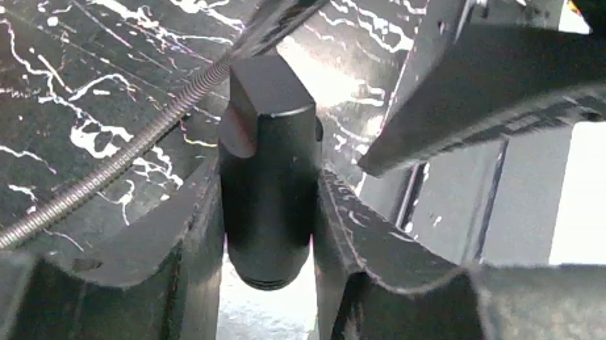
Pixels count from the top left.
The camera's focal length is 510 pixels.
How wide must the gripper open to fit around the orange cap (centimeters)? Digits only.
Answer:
not in view
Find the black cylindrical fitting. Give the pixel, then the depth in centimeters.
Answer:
x=270, y=173, 11.5 centimetres
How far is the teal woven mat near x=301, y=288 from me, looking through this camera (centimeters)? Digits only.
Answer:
no teal woven mat in this image
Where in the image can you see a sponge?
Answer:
not found
